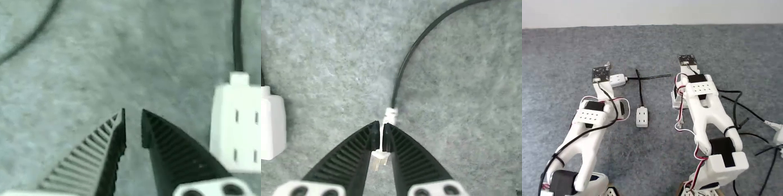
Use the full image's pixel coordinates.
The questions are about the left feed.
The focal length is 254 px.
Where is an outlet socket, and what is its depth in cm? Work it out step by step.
Position in the image: (239, 128)
Endpoints: (238, 172), (241, 72)
Apparent size = √((241 - 238)² + (172 - 72)²) = 100 px
Real size ≈ 6.1 cm
Distance = focal length · real size / apparent size = 254 · 6.1 / 100 = 15.5 cm
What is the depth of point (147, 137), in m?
0.11
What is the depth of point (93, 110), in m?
0.15
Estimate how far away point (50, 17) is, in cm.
15.0
